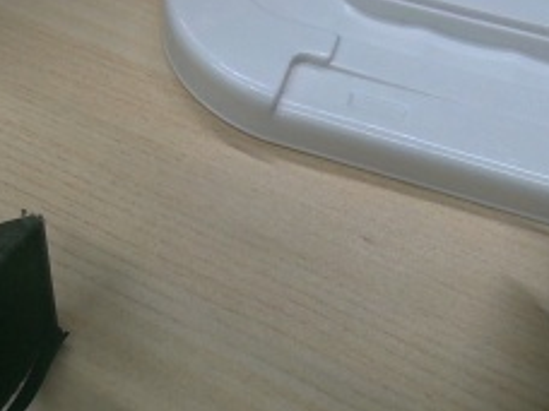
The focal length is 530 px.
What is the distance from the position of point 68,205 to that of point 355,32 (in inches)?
2.94

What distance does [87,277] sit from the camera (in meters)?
0.100

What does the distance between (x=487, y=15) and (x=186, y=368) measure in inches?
3.91

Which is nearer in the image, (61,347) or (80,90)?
(61,347)

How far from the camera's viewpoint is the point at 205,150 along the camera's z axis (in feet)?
0.372

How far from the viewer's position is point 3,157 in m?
0.111

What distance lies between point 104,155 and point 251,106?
0.111ft

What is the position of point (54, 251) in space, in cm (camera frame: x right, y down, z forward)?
(-4.3, 0.9, 10.2)

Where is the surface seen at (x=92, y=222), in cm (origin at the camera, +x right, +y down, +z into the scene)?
(-3.7, 0.3, 10.5)

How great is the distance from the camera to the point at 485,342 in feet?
0.315

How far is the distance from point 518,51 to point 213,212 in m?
0.078

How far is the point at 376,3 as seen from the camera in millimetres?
122

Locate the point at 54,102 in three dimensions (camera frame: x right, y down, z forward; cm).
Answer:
(-5.1, -2.4, 11.8)

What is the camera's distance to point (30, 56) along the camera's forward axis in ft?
0.408

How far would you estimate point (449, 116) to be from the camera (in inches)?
4.20

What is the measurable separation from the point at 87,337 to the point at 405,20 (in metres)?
0.097

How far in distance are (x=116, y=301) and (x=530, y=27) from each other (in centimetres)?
10.6

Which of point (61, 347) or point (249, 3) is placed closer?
point (61, 347)

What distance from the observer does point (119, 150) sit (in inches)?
4.44

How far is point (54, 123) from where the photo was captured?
11.6 centimetres

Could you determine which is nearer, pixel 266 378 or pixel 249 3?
pixel 266 378
